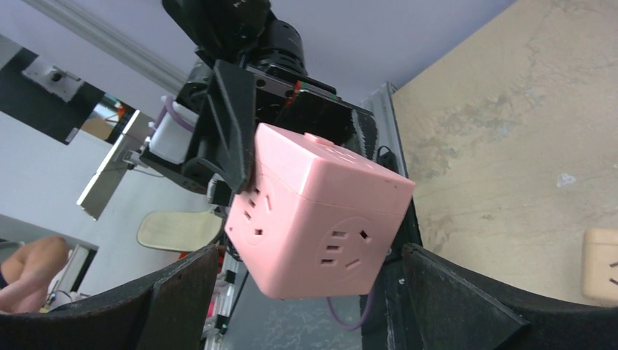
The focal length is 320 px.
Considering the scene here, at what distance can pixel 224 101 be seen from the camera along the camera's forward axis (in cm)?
17.7

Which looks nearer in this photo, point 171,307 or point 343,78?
point 171,307

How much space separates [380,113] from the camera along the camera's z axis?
645mm

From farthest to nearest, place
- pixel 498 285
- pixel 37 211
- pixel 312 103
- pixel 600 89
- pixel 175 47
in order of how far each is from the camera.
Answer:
pixel 37 211 > pixel 175 47 > pixel 600 89 > pixel 312 103 > pixel 498 285

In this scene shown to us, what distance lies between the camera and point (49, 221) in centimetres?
247.4

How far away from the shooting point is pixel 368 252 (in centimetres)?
13.8

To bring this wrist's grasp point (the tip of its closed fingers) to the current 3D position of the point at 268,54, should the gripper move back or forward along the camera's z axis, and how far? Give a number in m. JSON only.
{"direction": "forward", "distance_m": 0.105}

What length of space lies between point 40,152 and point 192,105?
3.030 meters

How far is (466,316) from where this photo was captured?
8.6cm

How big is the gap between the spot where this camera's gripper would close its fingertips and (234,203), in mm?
42

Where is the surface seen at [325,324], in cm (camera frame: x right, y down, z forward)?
(1.6, 22.6, 49.1)

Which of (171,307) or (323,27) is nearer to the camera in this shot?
(171,307)

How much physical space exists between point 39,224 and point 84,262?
0.439m

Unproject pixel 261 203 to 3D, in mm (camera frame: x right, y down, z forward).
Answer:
(-23, 10, 136)

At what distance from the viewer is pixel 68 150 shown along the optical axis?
260.9 centimetres

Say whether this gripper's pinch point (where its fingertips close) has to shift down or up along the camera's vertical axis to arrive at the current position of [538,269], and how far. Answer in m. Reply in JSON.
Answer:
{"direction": "down", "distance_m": 0.066}

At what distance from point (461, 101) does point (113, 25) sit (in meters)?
0.668

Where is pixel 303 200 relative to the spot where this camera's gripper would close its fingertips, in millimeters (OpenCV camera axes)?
(-2, -19, -35)

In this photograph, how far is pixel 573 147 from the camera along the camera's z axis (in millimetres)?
347

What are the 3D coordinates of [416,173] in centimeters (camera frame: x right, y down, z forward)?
(16.3, -1.0, 50.6)

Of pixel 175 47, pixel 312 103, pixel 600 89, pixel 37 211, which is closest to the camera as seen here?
pixel 312 103

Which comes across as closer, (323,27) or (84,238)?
(323,27)

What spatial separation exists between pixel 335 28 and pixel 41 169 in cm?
294.0

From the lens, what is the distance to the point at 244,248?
14.3cm

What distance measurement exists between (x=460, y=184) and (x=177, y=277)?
415 mm

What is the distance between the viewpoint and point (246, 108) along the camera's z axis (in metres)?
0.161

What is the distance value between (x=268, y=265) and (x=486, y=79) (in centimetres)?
49.3
